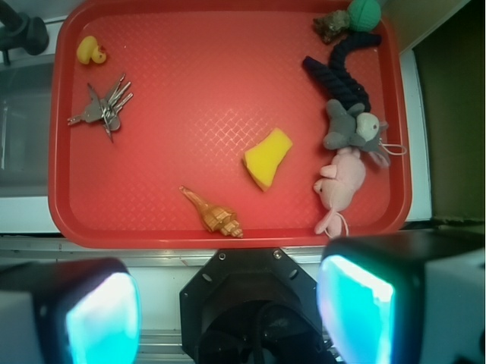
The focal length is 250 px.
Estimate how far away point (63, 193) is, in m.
0.274
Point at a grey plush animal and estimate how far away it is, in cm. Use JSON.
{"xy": [350, 126], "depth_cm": 26.7}
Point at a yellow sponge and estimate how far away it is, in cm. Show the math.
Pixel: (267, 158)
Endpoints: (251, 174), (292, 142)
Size in the image = √((292 - 251)² + (174 - 142)²) = 52 px
Physical size ≈ 5.9 cm
Depth = focal length · physical size / size in the image = 250 · 5.9 / 52 = 28.4 cm
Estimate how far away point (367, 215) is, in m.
0.285
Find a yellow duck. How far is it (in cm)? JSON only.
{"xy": [91, 52], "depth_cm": 28.0}
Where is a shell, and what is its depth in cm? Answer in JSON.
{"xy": [213, 213], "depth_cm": 26.7}
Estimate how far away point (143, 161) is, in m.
0.283
